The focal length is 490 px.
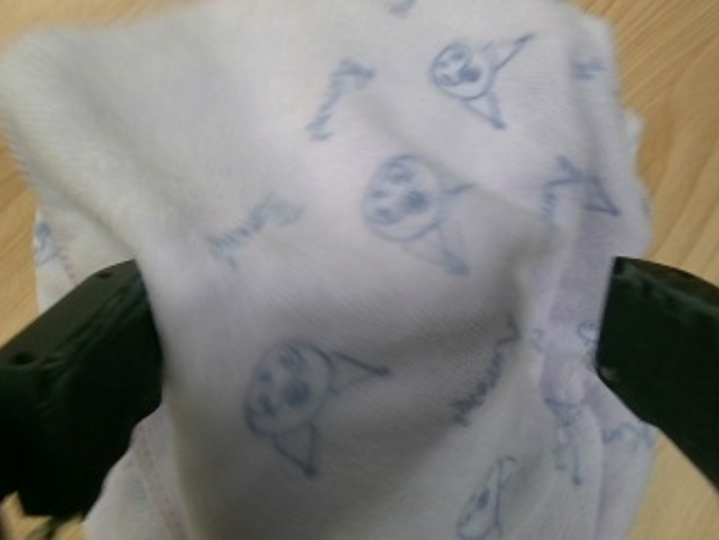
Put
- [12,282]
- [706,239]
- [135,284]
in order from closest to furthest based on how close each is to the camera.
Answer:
[135,284], [12,282], [706,239]

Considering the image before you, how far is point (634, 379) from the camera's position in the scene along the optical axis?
0.09m

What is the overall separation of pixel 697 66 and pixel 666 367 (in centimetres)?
17.3

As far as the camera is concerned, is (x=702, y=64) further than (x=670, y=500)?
Yes

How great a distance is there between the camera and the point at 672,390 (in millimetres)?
80

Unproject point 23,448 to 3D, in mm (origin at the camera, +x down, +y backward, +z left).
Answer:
(23, -61, 44)

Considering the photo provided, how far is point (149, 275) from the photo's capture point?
0.279 ft

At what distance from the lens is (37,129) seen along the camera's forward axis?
102mm

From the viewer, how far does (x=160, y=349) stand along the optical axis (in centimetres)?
8.7

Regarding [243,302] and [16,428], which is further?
[243,302]

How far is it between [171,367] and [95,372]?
0.066ft

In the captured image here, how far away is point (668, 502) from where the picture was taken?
17.6cm

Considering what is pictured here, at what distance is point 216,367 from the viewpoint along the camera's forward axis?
89 millimetres

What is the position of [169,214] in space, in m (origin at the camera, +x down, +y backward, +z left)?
(-0.011, -0.095, 0.038)

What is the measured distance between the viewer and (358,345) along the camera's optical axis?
3.71 inches

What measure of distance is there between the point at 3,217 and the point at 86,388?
0.13m

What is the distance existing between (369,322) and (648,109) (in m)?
0.17

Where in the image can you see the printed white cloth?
[362, 259]
